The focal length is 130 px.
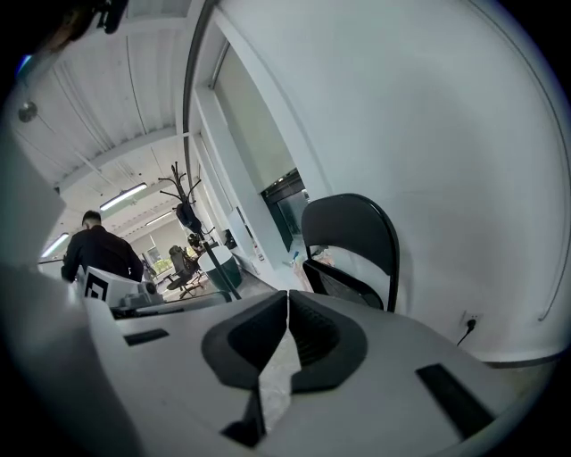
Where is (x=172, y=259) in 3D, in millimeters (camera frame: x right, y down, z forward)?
(-2699, 813, 2606)

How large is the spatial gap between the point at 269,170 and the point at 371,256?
0.91 m

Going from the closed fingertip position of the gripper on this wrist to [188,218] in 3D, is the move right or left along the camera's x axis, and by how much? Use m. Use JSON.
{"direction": "left", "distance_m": 0.823}

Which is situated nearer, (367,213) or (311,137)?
(367,213)

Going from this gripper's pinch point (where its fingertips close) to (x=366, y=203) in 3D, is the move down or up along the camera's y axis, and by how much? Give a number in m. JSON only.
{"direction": "up", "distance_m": 0.105}

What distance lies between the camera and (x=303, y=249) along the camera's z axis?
1.22 m

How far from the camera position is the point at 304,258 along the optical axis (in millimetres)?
937

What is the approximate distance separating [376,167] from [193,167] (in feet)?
12.39

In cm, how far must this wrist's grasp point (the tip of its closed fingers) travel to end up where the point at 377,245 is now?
30.0

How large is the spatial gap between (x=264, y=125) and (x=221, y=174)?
1.24 metres

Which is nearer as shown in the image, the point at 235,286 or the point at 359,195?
the point at 359,195

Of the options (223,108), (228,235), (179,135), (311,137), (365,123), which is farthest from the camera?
(228,235)

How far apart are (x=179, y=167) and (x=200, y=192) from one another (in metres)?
0.86

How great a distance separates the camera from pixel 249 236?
2.13m

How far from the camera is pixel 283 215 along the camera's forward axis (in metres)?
1.42

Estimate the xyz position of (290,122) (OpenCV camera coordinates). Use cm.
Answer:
(1.7, -40.0, 45.2)

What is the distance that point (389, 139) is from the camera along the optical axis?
10.47 inches

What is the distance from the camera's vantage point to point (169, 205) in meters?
4.27

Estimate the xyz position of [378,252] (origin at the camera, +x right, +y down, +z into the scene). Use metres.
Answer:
(0.233, 0.068, 0.296)

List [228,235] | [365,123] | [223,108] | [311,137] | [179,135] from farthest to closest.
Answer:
[228,235] > [179,135] > [223,108] > [311,137] > [365,123]

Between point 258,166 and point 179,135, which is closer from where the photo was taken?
point 258,166

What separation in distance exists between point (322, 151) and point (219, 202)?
1890mm

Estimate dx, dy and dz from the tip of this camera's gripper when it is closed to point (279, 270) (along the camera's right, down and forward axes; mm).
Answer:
(-55, 393, 1193)

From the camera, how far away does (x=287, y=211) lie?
140.9 cm

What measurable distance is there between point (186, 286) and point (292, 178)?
12.101 ft

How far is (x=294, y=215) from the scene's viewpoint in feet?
4.54

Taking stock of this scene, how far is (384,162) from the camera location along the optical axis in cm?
30.4
